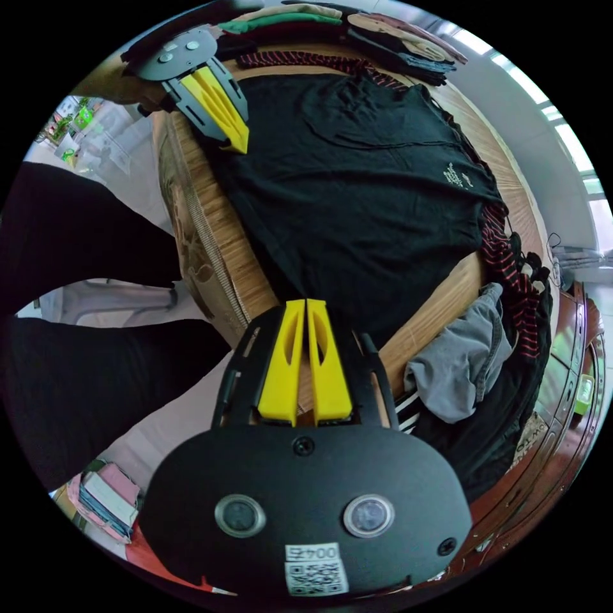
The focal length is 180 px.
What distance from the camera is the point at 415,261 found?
0.572 ft

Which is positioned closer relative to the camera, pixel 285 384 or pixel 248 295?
pixel 285 384

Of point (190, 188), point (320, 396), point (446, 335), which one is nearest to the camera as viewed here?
point (320, 396)

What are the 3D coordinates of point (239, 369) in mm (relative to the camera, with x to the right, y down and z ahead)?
(-31, 25, 73)

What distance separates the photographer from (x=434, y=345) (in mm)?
172

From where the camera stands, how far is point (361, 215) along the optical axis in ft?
0.53

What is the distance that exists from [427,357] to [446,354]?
0.03 meters

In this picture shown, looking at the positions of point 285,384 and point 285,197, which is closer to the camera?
point 285,384

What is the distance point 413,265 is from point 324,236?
106 mm

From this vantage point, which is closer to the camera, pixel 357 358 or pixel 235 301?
pixel 357 358

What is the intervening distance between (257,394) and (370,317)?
13.4cm

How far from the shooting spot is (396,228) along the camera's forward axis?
0.17 metres

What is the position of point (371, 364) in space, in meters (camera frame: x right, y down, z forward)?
(0.028, 0.024, 0.075)

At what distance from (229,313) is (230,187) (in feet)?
0.40

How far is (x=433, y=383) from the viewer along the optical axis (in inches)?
6.35

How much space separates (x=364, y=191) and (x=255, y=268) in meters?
0.14

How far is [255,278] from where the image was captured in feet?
0.49

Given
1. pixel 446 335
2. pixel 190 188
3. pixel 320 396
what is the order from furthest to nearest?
1. pixel 446 335
2. pixel 190 188
3. pixel 320 396

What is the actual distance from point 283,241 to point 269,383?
12.2 cm

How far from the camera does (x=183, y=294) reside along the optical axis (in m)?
0.58

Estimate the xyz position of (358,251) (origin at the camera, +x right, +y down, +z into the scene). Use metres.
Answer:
(0.048, -0.057, 0.161)

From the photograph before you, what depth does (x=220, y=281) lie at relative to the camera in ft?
0.48

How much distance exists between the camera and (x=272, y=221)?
0.15 meters
